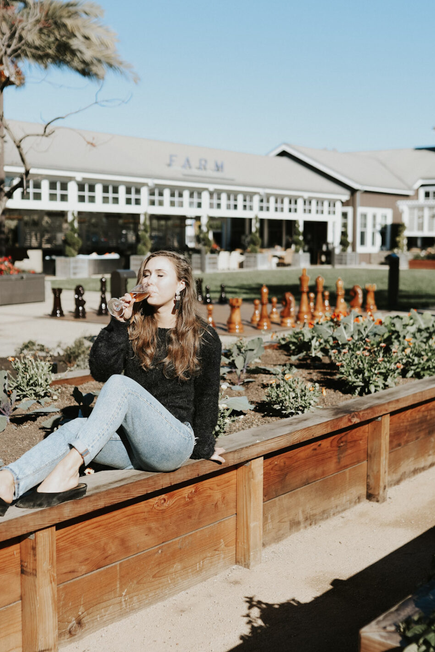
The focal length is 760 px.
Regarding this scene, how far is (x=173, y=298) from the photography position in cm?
336

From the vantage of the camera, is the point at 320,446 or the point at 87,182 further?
the point at 87,182

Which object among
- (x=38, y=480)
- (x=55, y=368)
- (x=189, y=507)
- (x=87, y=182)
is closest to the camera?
(x=38, y=480)

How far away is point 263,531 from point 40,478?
1506 mm

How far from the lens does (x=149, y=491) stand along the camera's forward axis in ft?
10.2

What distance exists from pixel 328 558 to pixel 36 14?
634 centimetres

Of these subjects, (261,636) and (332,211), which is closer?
(261,636)

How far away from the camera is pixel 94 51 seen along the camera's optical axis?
16.6m

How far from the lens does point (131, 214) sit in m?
32.1

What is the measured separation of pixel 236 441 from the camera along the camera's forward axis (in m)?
3.65

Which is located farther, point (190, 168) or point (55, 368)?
point (190, 168)

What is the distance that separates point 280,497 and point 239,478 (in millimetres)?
432

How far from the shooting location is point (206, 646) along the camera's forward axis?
303 centimetres

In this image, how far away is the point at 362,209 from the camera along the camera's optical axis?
1562 inches

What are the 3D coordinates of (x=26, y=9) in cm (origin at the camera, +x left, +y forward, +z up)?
(212, 850, 352)

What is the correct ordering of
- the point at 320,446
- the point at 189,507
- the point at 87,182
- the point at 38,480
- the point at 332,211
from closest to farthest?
the point at 38,480, the point at 189,507, the point at 320,446, the point at 87,182, the point at 332,211

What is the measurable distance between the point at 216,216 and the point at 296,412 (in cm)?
2857

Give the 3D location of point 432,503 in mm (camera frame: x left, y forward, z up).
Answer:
(-1338, 4737, -1103)

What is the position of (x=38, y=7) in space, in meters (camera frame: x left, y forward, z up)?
(1.90, 8.11, 3.38)

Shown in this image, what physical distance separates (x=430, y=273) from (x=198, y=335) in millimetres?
27973

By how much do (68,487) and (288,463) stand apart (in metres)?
1.53

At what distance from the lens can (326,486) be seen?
4.36 metres

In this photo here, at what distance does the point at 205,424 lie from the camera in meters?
3.38
